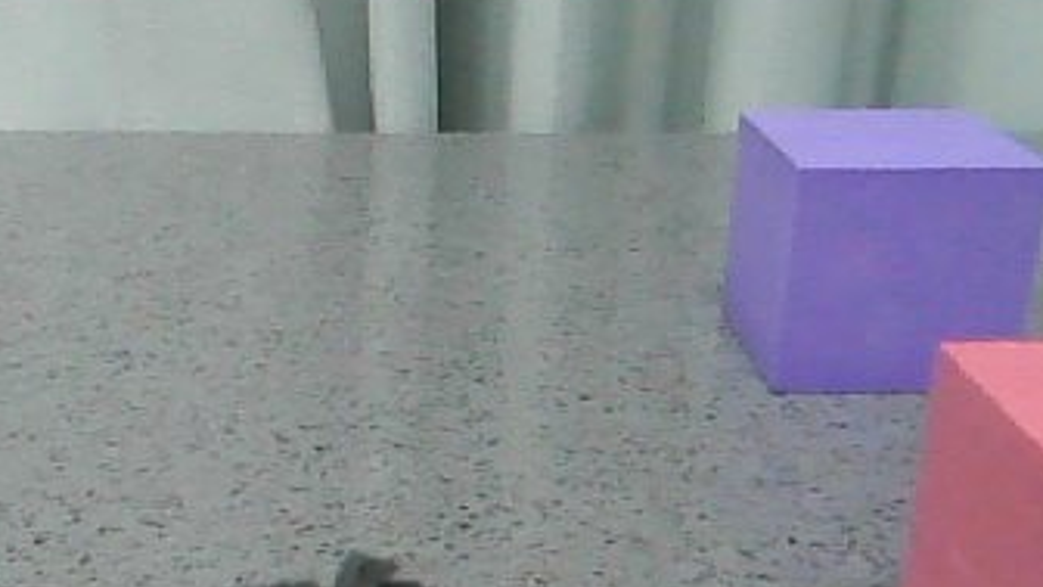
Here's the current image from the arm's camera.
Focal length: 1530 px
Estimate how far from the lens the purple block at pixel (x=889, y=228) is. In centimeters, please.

37.4 cm

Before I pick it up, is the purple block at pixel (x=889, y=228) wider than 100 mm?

Nope

